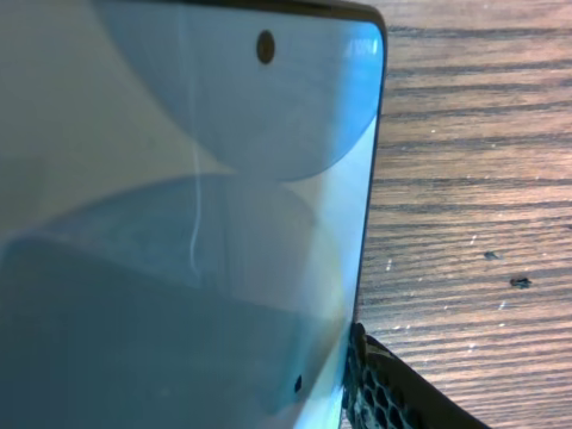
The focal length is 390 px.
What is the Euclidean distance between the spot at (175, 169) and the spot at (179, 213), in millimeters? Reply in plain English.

approx 9 mm

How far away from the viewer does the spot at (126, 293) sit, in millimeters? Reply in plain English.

About 83 mm.

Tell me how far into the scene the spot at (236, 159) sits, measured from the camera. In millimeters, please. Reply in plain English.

Close to 75 mm.

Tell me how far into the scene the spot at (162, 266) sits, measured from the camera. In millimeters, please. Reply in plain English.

It's 82 mm away.

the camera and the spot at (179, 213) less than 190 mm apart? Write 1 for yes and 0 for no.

1

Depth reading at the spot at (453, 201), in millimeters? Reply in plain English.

90 mm or so.

